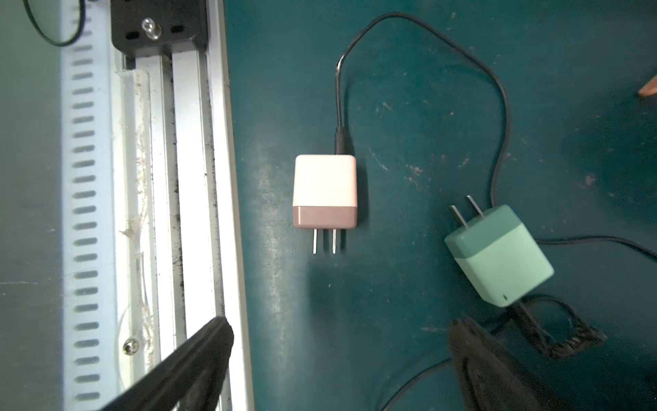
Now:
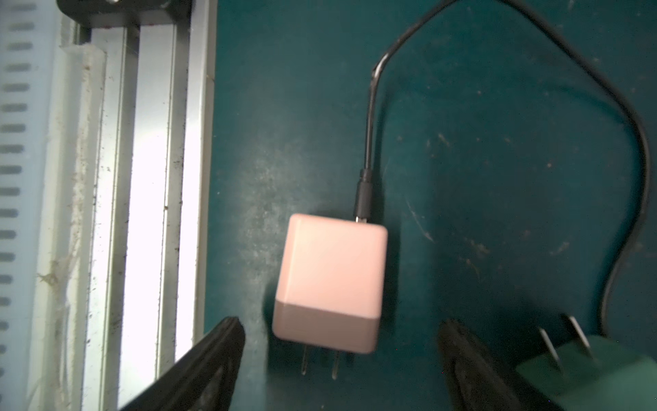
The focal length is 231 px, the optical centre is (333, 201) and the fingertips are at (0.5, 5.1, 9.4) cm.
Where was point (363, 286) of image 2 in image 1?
[344, 189]
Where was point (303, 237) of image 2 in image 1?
[305, 167]
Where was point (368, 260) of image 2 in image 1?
[345, 174]
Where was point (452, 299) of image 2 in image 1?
[403, 202]
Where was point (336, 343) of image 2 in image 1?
[333, 221]
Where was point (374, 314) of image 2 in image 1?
[353, 204]
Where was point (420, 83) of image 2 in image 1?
[368, 72]
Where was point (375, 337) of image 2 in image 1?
[355, 218]
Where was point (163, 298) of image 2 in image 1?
[210, 239]
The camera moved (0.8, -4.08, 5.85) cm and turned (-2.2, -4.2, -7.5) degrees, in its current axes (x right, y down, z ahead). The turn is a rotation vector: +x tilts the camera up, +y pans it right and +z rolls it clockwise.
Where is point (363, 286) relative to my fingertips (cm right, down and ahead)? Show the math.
Match in image 1: (344, 189)
Lens distortion: small
Without the rotation = (344, 189) rotated by (2.2, 4.2, 7.5) degrees = (363, 183)
Shift in y = 183 - 286 = -103 px
Pixels from centre = 183 - 201 = -18 px
Depth = (focal length * move down - pixels from centre * move ahead) / shift = (231 * (-4.08) - (-18) * 5.85) / (-103) = (-942.48 - (-105.3)) / (-103) = -837.18 / (-103) = 8.1 cm
Right of the camera ~ 1.0 cm
Down from the camera ~ 2.8 cm
Offset = (right, down, depth) - fingertips = (1.0, 2.8, 8.1) - (0.5, 5.1, 9.4) = (0.5, -2.3, -1.3) cm
Would the fingertips close on that exact spot? no
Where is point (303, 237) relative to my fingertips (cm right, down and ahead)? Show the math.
Match in image 1: (305, 167)
Lens distortion: small
Without the rotation = (305, 167) rotated by (2.2, 4.2, 7.5) degrees = (327, 156)
Shift in y = 156 - 237 = -81 px
Pixels from centre = 156 - 201 = -45 px
Depth = (focal length * move down - pixels from centre * move ahead) / shift = (231 * (-4.08) - (-45) * 5.85) / (-81) = (-942.48 - (-263.25)) / (-81) = -679.23 / (-81) = 8.4 cm
Right of the camera = (x - centre x) * depth / focal length = (303 - 333) * 8.4 / 231 = -1.1 cm
Down from the camera = (y - centre y) * depth / focal length = (237 - 201) * 8.4 / 231 = 1.3 cm
Offset = (right, down, depth) - fingertips = (-1.1, 1.3, 8.4) - (0.5, 5.1, 9.4) = (-1.6, -3.8, -1.0) cm
Would the fingertips close on that exact spot? no
